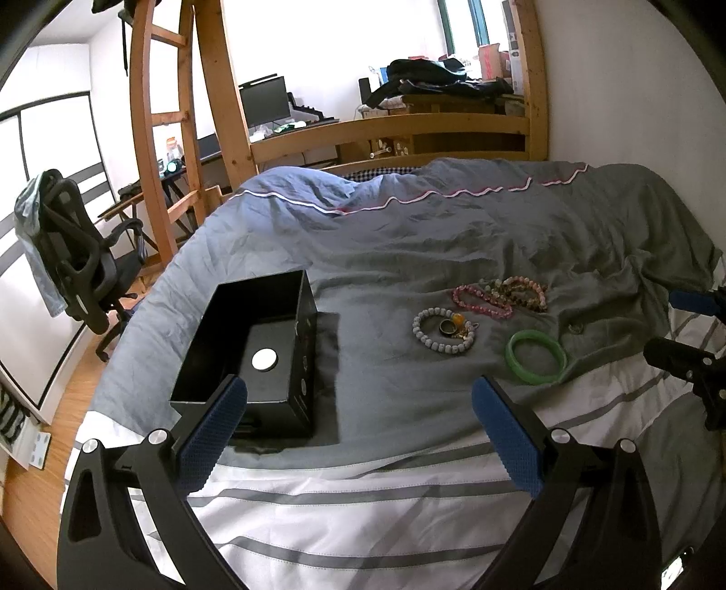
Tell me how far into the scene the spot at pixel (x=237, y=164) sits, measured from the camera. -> 75.0 cm.
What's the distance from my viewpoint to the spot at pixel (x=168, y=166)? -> 126.7 cm.
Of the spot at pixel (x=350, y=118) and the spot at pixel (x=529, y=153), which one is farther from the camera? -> The spot at pixel (x=350, y=118).
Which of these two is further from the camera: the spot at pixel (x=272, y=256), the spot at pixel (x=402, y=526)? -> The spot at pixel (x=272, y=256).
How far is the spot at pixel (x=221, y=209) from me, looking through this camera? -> 49.9 cm.
